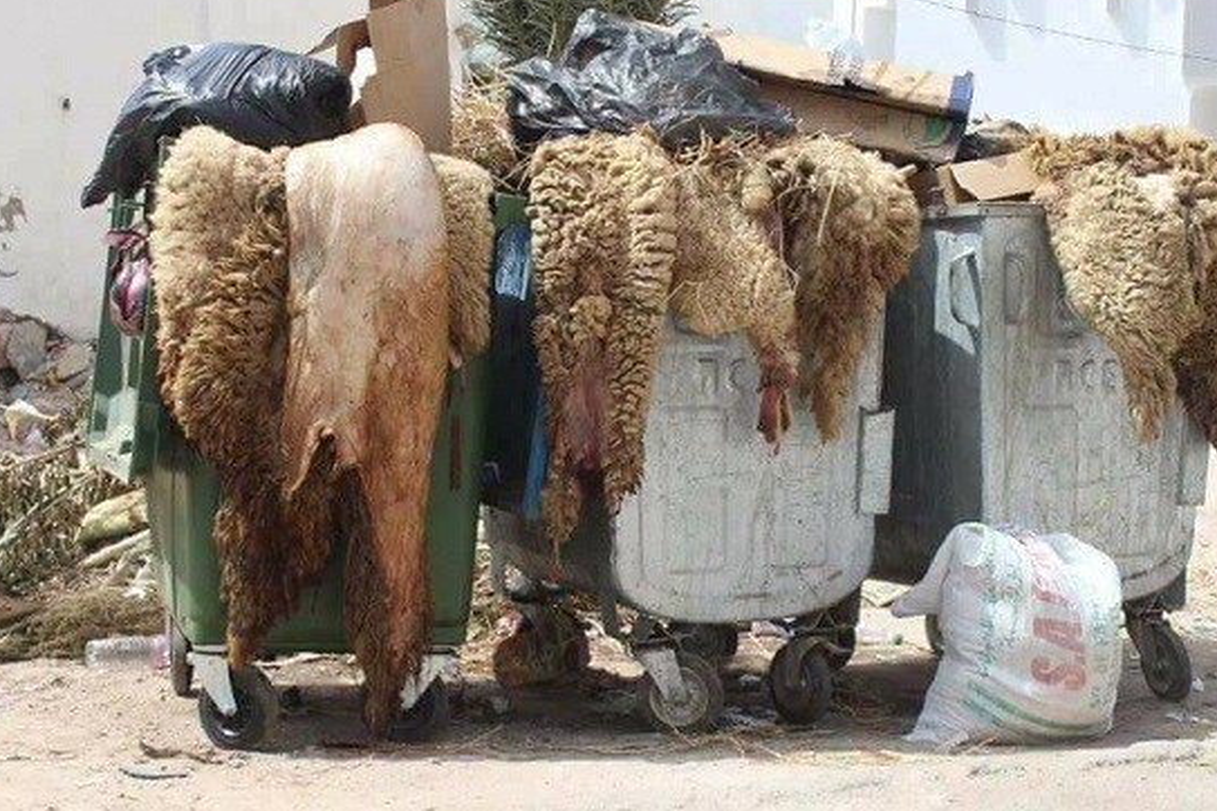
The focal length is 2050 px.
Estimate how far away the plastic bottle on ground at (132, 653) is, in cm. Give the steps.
Endpoints: (84, 651), (169, 651)
Physical size ≈ 27.8 cm
Size in the image = 169 - 84 = 85 px
Distance = focal length × physical size / size in the image = 2050 × 27.8 / 85 = 670.5 cm
